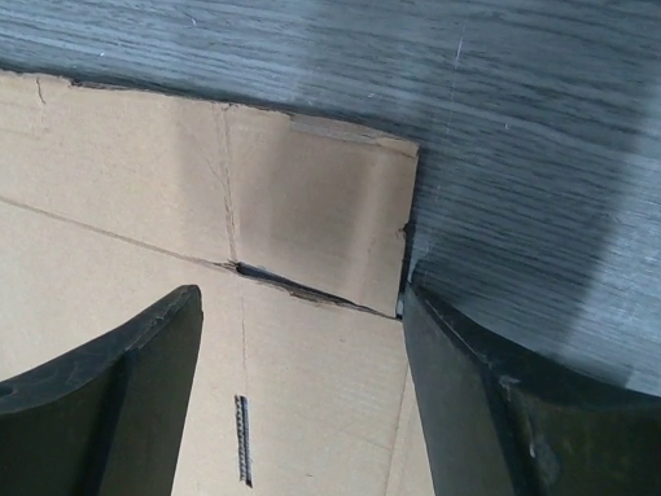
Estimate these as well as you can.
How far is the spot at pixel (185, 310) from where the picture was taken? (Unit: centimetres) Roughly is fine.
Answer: 13
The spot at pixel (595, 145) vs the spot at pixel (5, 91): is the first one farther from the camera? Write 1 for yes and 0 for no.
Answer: 0
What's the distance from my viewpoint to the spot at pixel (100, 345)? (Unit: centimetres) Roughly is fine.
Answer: 10
